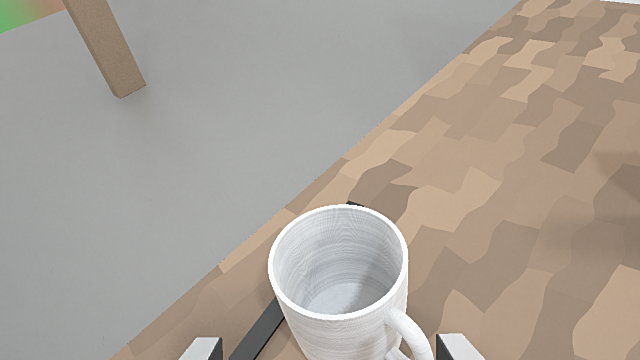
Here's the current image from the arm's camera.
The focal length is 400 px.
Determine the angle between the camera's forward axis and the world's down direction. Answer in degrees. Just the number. 48
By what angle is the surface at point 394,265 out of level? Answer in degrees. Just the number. 89
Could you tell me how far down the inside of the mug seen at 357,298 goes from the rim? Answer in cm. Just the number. 8.2
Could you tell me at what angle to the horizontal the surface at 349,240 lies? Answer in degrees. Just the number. 89
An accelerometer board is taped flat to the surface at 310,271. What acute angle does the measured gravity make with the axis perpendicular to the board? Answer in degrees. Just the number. 87
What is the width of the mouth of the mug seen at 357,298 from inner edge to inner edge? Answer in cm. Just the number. 7.7
